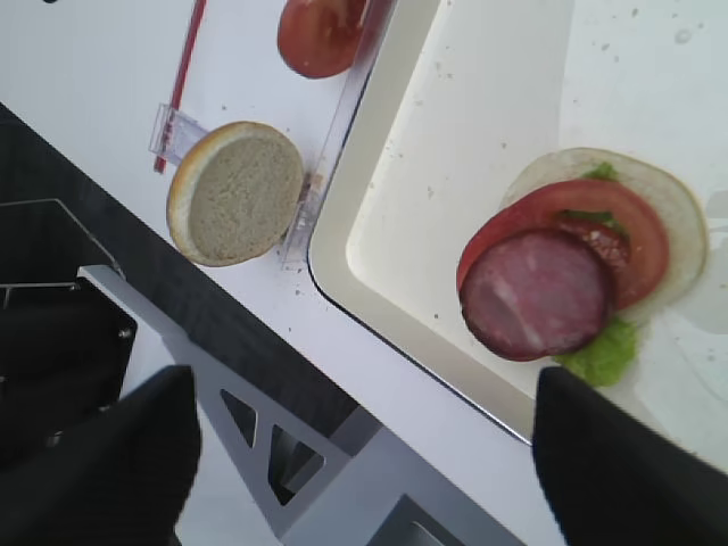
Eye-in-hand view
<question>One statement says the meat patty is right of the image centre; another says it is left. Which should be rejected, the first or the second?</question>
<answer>The second.</answer>
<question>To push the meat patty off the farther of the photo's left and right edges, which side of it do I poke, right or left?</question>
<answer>Right.</answer>
